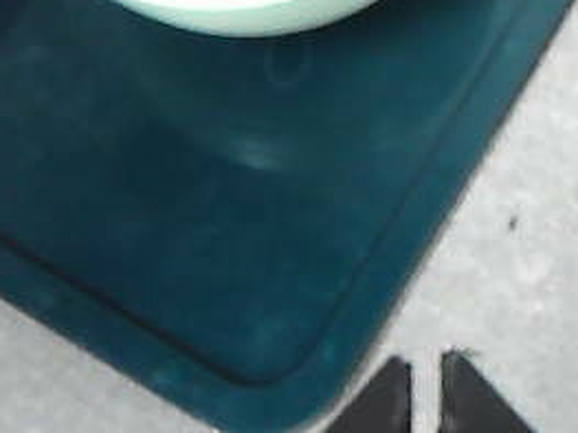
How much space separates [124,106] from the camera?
0.296 metres

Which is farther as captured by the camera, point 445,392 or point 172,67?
point 172,67

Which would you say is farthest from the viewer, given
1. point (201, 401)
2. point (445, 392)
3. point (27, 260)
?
point (27, 260)

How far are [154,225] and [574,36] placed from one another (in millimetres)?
131

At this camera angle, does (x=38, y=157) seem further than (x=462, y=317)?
Yes

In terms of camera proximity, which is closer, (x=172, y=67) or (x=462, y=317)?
(x=462, y=317)

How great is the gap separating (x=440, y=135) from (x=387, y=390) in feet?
0.553

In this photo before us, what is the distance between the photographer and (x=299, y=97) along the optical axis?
0.941 ft

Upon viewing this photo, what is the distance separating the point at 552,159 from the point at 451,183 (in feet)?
0.099

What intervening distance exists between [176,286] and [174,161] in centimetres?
3.6

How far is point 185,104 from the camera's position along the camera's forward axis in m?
0.293

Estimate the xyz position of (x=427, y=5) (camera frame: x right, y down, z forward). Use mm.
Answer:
(40, -62, 288)

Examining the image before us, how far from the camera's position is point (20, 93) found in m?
0.303

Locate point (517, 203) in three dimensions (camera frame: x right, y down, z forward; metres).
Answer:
(0.063, -0.003, 0.269)

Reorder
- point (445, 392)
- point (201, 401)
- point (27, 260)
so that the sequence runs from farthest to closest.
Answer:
point (27, 260)
point (201, 401)
point (445, 392)

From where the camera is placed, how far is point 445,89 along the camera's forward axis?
0.279 m

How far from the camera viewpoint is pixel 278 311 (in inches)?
10.60

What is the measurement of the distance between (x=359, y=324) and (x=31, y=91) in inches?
4.75

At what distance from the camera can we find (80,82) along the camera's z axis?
0.301 meters

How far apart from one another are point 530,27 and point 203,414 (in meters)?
0.138

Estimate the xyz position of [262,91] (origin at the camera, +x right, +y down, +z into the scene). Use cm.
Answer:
(-0.8, -3.6, 28.9)

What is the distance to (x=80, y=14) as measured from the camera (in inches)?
12.12

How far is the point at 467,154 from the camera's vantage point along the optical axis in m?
0.269
